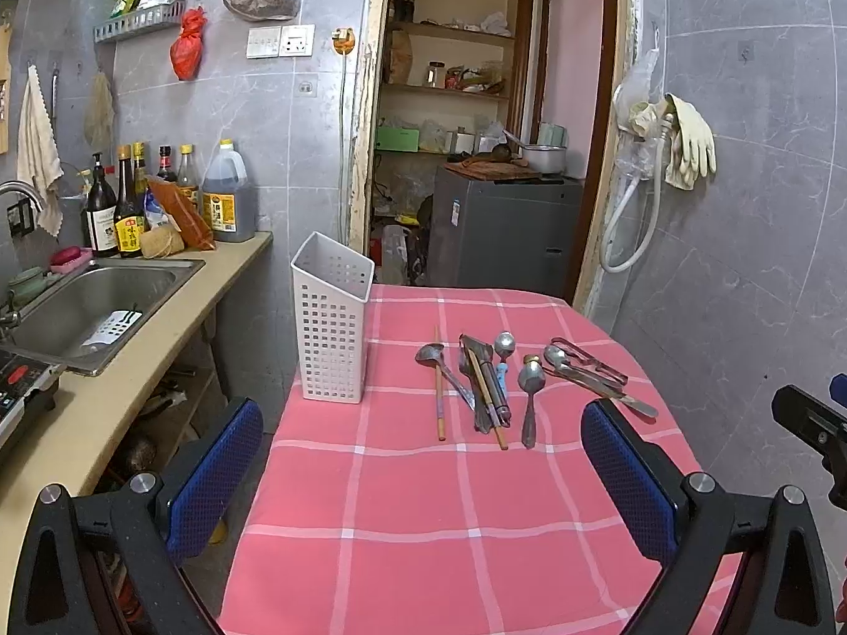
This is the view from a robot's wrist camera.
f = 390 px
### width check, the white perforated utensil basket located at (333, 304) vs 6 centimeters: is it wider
Yes

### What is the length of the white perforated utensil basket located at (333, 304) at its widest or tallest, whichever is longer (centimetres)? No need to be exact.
The length of the white perforated utensil basket located at (333, 304) is about 19 centimeters.

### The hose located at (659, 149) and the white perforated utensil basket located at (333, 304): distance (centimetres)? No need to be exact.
A string stretched from the hose located at (659, 149) to the white perforated utensil basket located at (333, 304) would measure 88 centimeters.

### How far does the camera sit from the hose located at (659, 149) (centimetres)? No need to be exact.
The hose located at (659, 149) is at a depth of 78 centimeters.

